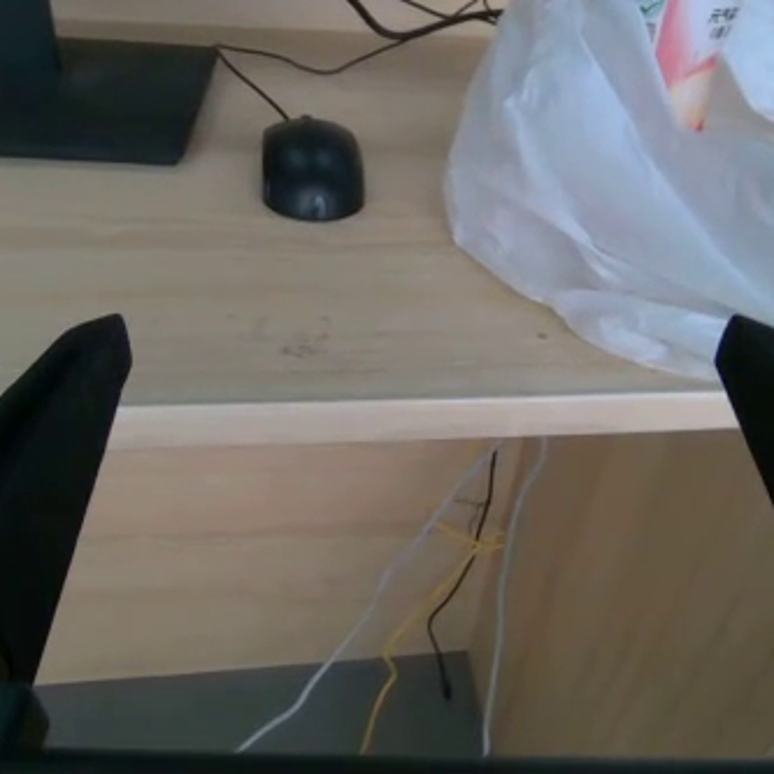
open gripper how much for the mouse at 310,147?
Approx. 0.05 m.

